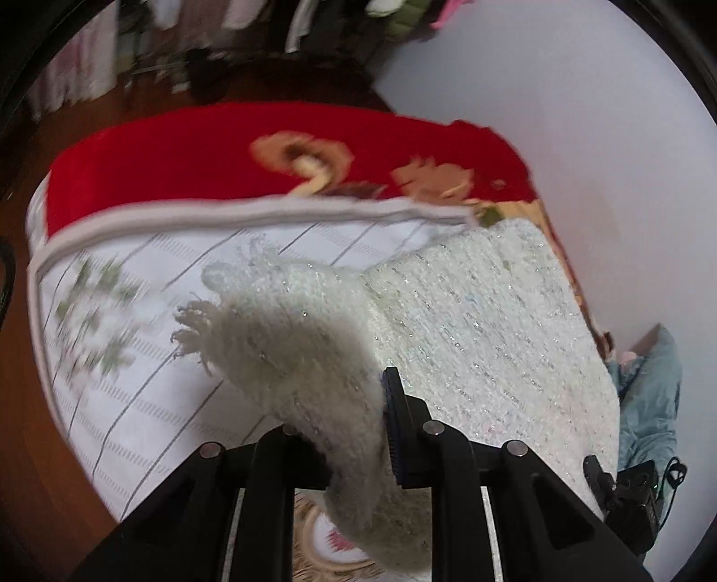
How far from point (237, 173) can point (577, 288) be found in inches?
52.90

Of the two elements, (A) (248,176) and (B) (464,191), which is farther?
(B) (464,191)

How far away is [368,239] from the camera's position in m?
0.413

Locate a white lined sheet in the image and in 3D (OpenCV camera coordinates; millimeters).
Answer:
[134, 403], at (-236, 102, 202)

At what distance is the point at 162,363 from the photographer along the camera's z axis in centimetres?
22.6

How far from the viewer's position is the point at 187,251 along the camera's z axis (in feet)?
0.879

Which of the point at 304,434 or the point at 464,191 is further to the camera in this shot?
the point at 464,191

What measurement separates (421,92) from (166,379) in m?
1.726

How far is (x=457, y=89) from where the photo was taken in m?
1.031

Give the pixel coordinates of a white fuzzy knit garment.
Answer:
(471,323)

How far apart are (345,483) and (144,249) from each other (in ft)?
1.043

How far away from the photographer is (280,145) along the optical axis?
0.380 metres

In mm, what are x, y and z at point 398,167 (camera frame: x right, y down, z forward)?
(80, -282, 501)

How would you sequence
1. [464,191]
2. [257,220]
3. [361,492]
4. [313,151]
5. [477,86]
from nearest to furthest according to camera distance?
[361,492], [257,220], [313,151], [464,191], [477,86]

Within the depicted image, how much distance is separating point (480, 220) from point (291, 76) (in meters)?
1.386

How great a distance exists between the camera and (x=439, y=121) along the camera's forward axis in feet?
3.985

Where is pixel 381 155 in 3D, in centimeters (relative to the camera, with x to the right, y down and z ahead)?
(4.5, -30.0, 48.5)

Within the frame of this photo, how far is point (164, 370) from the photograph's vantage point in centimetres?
22.5

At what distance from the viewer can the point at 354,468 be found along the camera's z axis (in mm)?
85

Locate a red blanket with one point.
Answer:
[201, 148]
